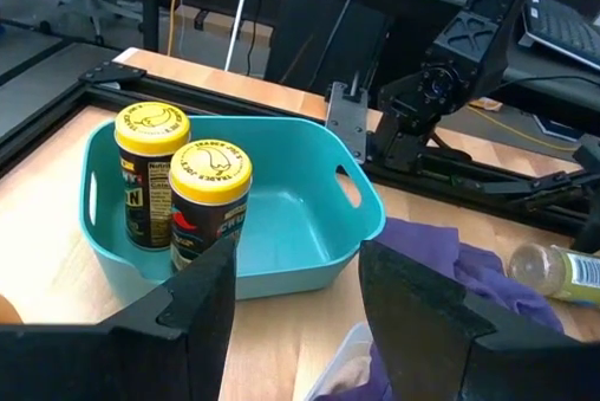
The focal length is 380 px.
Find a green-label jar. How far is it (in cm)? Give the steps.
Position in the image: (563, 272)
Opposite edges: (564, 301), (575, 250)
Size in the image = √((575 − 564)² + (301 − 250)²) = 52 px
Real size ≈ 4.5 cm
Depth = focal length × real size / size in the image = 380 × 4.5 / 52 = 32.9 cm
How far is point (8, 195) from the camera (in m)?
0.330
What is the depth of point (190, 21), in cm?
295.0
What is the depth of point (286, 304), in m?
0.295
